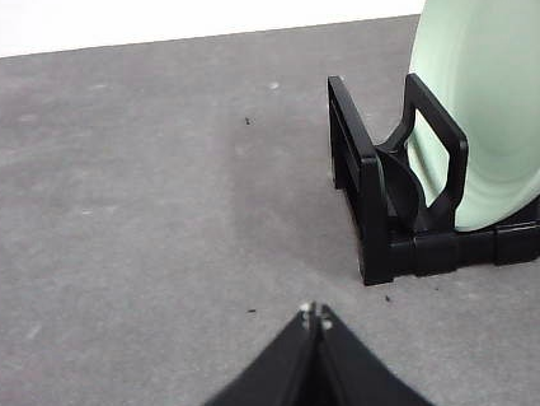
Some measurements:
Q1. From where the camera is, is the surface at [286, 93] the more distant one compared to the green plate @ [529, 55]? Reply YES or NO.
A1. YES

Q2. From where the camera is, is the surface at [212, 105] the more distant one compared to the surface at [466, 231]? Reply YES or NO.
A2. YES

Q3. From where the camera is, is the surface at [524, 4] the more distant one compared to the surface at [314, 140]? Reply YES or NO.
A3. NO

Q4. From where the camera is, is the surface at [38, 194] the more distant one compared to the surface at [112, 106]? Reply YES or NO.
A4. NO

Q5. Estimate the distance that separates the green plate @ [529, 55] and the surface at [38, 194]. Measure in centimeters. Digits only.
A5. 34.4

